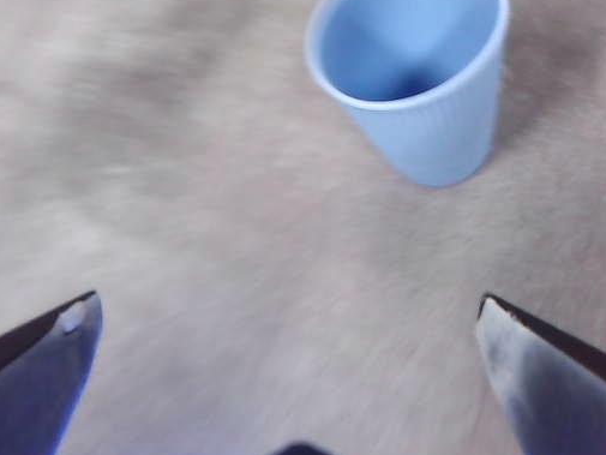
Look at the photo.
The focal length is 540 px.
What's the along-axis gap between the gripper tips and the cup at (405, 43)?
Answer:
17cm.
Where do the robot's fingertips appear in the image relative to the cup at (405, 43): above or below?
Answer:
Below.
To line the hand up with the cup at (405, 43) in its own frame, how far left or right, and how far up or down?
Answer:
Right 6cm, up 5cm.
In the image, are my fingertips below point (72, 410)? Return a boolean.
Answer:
False.
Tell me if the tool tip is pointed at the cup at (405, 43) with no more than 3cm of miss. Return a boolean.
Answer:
False
